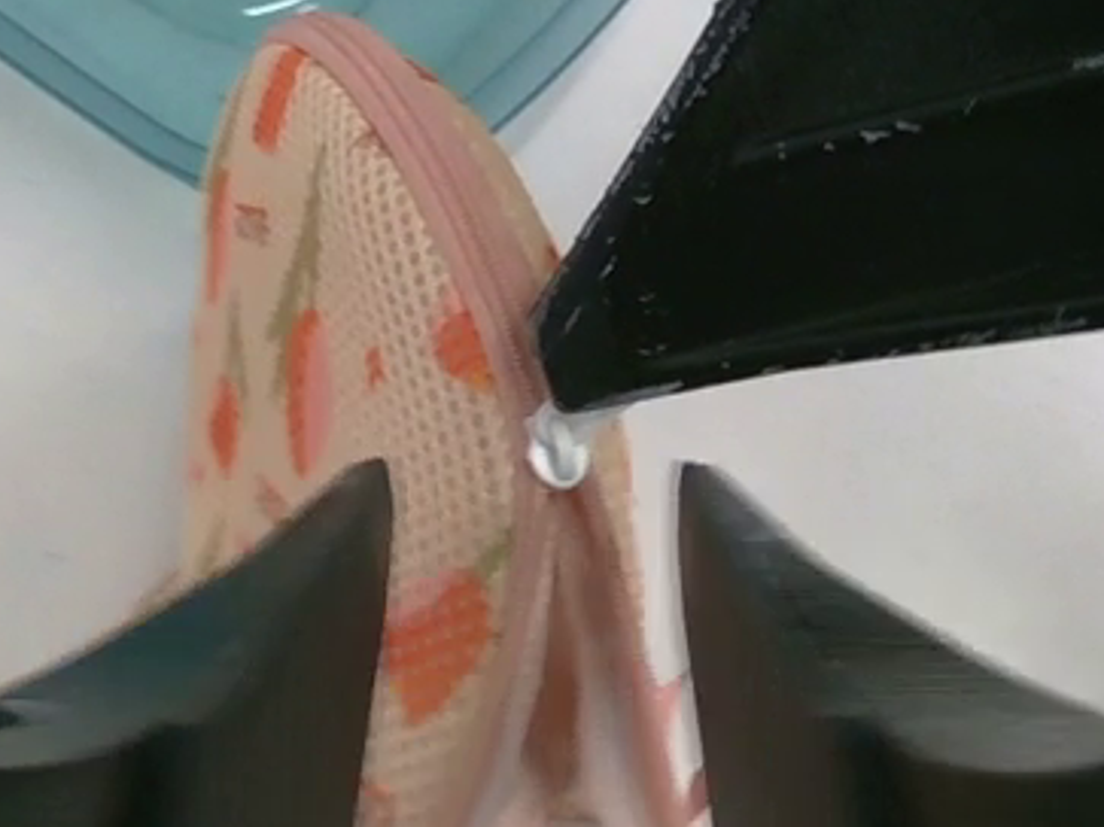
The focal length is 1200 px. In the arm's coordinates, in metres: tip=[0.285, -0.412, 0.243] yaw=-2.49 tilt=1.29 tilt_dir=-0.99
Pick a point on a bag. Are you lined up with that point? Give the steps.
Bag: pixel (390, 174)
Spot straight below the gripper: (529, 490)
Offset right in the image ≈ -0.019 m
Offset up in the image ≈ 0.047 m
Image right, in the arm's axes = (cos(yaw), sin(yaw)) = (cos(-2.49), sin(-2.49)) = (-0.795, -0.606)
Image up, in the arm's axes = (-sin(yaw), cos(yaw)) = (0.606, -0.795)
Move = offset right × image right + offset up × image up = -0.019 × (-0.795, -0.606) + 0.047 × (0.606, -0.795) = (0.044, -0.026) m
New position = tip + move = (0.285, -0.412) + (0.044, -0.026) = (0.329, -0.438) m
Length of the move = √(0.044² + (-0.026)²) = 0.051 m
Lined up (within 0.02 m)? 0.051 ≥ 0.02, so no
